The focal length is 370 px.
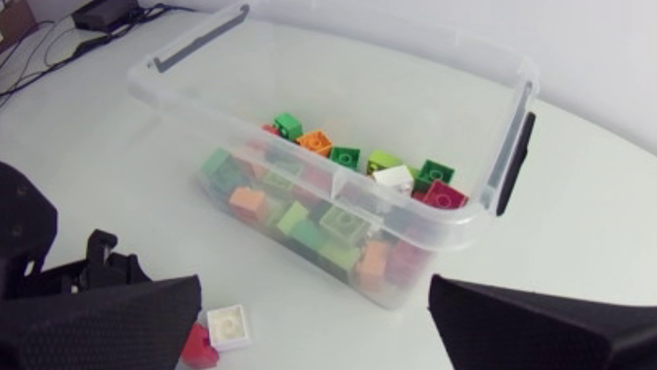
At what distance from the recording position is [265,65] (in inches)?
15.18

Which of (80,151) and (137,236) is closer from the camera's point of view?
(137,236)

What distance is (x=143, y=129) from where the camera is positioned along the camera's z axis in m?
0.491

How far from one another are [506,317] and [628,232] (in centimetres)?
42.1

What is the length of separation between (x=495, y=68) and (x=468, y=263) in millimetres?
181

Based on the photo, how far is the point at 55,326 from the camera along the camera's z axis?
0.041 m

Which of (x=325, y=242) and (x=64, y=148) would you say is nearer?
(x=325, y=242)

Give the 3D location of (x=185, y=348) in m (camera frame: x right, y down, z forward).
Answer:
(-0.113, 0.129, 0.257)

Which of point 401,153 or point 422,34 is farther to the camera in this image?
point 401,153

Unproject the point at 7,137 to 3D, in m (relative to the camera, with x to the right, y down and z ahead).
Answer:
(-0.644, -0.100, 0.529)

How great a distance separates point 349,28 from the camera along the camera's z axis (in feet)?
1.049

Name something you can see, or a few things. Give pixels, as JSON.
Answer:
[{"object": "clear plastic rectangular container", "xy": [382, 36]}]

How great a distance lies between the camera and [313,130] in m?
0.433

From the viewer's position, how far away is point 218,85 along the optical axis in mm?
345

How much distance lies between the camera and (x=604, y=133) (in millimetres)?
442

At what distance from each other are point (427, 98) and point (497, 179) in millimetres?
163

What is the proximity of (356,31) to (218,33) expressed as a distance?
131mm

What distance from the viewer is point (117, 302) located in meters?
0.059
